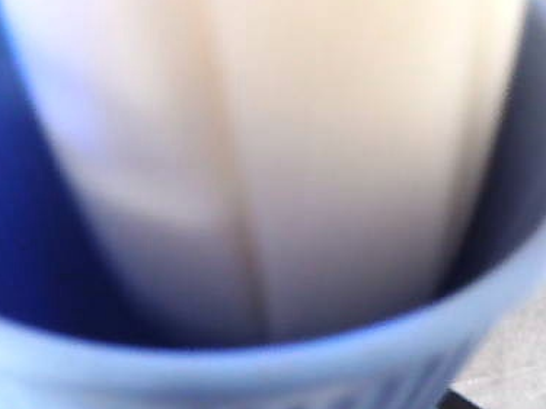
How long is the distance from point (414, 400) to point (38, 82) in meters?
0.069

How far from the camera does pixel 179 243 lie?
0.104 m

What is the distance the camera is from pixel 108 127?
0.099 m

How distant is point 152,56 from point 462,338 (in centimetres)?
5.8

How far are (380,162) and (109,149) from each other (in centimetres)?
4.1

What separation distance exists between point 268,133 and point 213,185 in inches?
0.46

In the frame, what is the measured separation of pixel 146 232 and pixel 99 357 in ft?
0.151

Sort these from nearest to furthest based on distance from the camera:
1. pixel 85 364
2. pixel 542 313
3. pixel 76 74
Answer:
pixel 85 364, pixel 76 74, pixel 542 313

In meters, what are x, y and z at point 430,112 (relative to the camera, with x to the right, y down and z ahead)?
(0.023, -0.013, 0.100)

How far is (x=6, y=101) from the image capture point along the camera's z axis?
0.097 m

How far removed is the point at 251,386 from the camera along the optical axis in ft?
0.217

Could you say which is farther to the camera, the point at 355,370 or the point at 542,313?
the point at 542,313

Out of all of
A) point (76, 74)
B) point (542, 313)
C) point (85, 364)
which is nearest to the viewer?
point (85, 364)

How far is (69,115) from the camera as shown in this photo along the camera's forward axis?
0.099 meters

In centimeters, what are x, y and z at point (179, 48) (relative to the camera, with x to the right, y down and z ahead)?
(-1.3, -2.2, 9.4)

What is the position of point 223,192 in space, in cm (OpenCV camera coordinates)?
(-0.8, -0.2, 10.1)

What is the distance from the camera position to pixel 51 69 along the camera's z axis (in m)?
0.096

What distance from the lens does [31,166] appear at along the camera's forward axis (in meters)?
0.102

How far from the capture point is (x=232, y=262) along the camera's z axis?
10.4cm

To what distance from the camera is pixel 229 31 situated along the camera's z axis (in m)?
0.094

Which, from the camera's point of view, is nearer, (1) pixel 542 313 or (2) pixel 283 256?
(2) pixel 283 256

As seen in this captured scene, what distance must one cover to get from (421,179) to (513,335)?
0.186m
